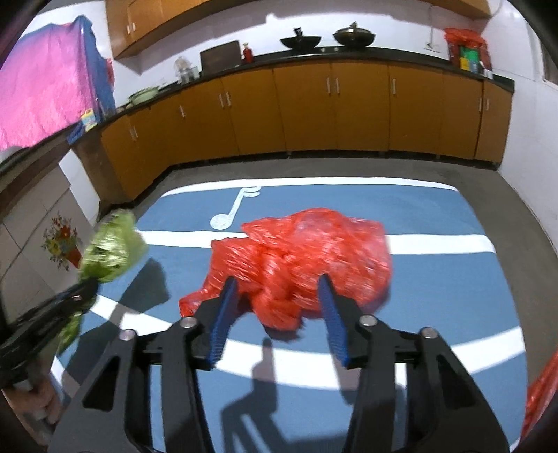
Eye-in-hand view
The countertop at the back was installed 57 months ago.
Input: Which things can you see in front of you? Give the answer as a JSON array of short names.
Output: ["crumpled red plastic bag", "crumpled green plastic bag", "blue and white striped tabletop", "small white spoon-like object", "brown cupboards", "dark countertop", "black cookware", "pink and blue cloth", "black gripper fingers"]
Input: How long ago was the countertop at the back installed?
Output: It was installed 57 months ago.
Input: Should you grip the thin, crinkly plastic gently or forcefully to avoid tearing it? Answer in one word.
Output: Gently
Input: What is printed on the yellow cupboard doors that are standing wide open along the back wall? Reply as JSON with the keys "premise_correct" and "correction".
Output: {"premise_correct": false, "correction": "The cupboard doors along the back wall are brown, closed and plain."}
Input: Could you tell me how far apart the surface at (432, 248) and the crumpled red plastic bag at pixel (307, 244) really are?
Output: 147 millimeters
